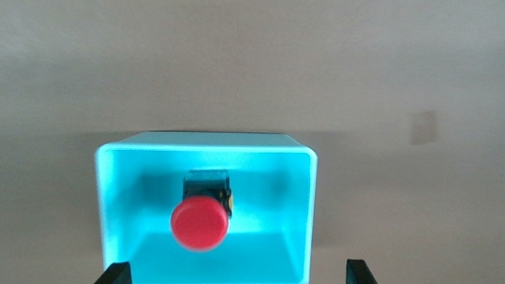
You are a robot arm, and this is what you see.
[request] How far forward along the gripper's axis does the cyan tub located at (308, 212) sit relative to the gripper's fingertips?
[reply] Approximately 9.7 cm.
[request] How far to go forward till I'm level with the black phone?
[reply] Not in view.
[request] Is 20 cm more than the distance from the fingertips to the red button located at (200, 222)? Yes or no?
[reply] Yes.
